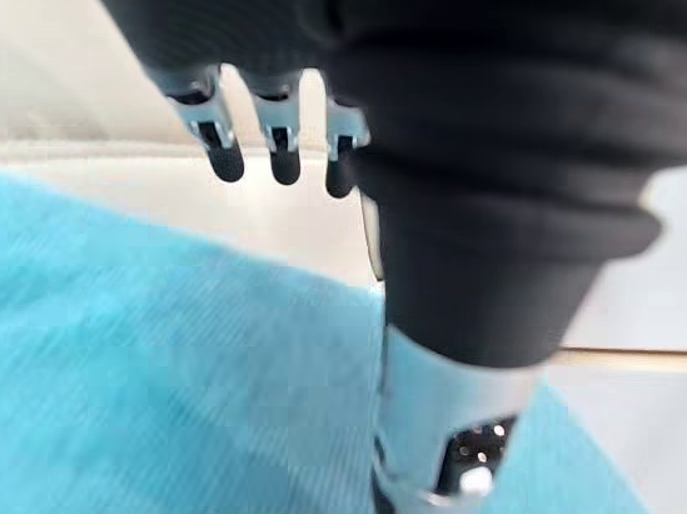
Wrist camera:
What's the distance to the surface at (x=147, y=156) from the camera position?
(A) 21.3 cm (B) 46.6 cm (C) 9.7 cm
A
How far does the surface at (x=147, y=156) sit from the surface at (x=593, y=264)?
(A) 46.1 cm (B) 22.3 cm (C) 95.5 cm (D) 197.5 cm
B
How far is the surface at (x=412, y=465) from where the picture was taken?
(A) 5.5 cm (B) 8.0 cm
B
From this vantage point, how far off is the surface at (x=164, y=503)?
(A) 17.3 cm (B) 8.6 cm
B
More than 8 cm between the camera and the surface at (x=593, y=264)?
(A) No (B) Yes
A
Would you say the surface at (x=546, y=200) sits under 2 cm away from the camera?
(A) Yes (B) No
B
